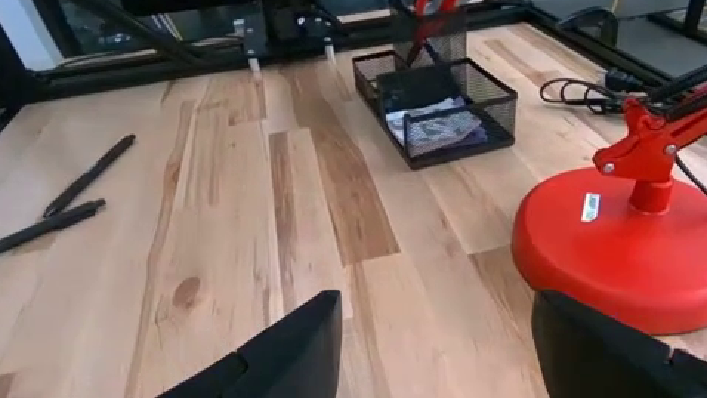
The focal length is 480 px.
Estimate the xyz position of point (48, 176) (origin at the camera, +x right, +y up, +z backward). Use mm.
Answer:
(-303, 21, -507)

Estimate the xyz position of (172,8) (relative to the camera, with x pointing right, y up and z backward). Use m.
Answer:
(-0.345, 0.365, -0.973)

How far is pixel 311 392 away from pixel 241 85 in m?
0.616

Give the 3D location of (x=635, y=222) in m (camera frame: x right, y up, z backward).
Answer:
(0.187, -0.015, -0.299)

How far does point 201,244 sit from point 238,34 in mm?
524

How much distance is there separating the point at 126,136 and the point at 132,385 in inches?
13.28

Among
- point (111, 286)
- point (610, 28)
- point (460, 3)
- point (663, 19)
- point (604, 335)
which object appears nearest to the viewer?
point (604, 335)

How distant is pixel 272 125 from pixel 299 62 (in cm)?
18.7

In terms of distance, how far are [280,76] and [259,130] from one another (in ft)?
0.501

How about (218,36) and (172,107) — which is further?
(218,36)

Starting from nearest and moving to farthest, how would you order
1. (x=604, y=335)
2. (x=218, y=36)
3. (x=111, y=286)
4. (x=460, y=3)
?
(x=604, y=335) → (x=111, y=286) → (x=460, y=3) → (x=218, y=36)

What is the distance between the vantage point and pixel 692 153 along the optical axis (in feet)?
1.309

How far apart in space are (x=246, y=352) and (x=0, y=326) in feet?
1.160

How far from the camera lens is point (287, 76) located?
657mm

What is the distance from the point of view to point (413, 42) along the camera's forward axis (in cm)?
52.0

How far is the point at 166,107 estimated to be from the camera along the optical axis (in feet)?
2.032

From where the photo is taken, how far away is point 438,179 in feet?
1.368

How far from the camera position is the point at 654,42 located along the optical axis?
2.844 metres

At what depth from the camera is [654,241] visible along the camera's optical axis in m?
0.282

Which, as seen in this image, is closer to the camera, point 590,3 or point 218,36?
point 218,36

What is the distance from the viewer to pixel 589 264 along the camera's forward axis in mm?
277

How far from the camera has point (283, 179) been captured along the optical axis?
0.449 meters

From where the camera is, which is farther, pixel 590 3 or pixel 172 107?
pixel 590 3
